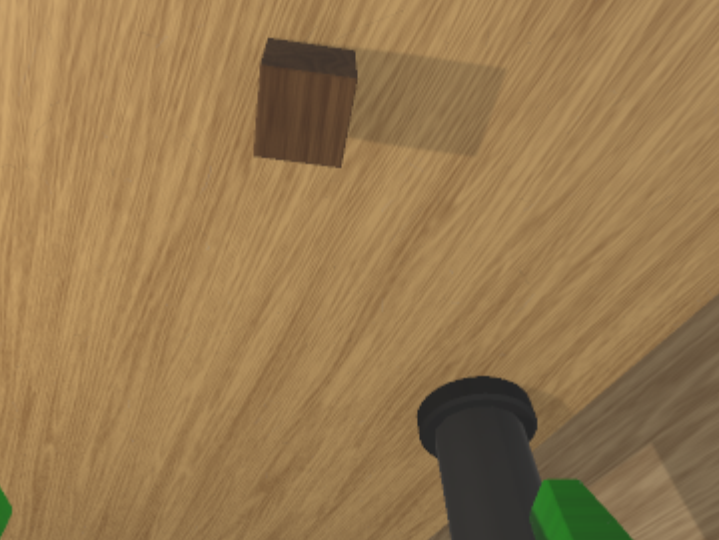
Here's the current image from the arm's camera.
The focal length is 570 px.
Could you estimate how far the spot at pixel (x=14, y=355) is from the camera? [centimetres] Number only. 40.3
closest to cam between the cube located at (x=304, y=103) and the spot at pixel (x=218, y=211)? cube located at (x=304, y=103)
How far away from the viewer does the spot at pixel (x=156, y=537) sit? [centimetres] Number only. 56.8
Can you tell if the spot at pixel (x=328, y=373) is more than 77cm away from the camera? Nope
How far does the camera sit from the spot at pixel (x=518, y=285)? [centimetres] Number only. 38.2
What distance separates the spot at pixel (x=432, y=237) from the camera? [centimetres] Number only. 35.7
